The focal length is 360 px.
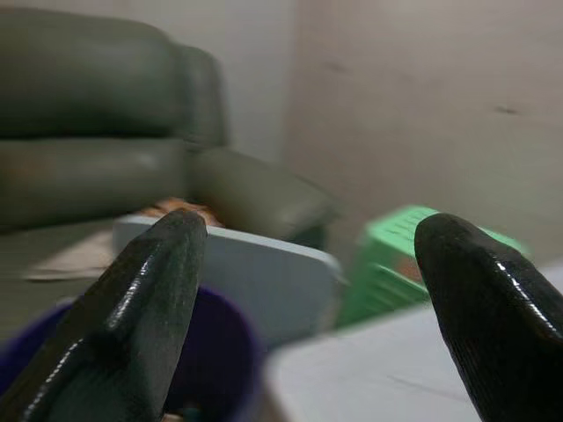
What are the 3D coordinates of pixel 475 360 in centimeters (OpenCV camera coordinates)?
(4.0, 3.1, 7.2)

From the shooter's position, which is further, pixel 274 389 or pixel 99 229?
pixel 99 229

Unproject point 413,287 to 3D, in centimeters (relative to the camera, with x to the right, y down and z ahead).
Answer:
(25.1, 15.3, 67.5)

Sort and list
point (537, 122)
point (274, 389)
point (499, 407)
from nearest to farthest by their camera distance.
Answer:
point (499, 407) → point (274, 389) → point (537, 122)

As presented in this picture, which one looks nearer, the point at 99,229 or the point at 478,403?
the point at 478,403

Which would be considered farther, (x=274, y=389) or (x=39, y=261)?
(x=39, y=261)

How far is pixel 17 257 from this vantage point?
83.4 cm

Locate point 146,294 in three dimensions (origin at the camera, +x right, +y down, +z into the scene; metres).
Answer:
(-0.024, 0.016, 0.063)

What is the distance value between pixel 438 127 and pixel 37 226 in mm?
1099

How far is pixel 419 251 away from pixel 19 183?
1103 mm

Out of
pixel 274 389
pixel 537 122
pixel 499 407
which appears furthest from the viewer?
pixel 537 122

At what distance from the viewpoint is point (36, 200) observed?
0.937m

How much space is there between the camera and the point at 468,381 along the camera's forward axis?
76mm

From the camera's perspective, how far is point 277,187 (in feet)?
3.073

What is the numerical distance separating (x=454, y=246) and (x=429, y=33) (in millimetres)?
1036

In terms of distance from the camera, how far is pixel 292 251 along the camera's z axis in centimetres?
54.5

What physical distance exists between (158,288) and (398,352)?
177 millimetres

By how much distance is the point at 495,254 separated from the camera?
0.071 metres

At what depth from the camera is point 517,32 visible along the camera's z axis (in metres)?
0.788

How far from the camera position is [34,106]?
0.942m

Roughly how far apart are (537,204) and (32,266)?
3.754 feet

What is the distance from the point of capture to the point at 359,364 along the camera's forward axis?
192mm

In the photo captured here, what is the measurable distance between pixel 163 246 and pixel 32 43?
1139mm
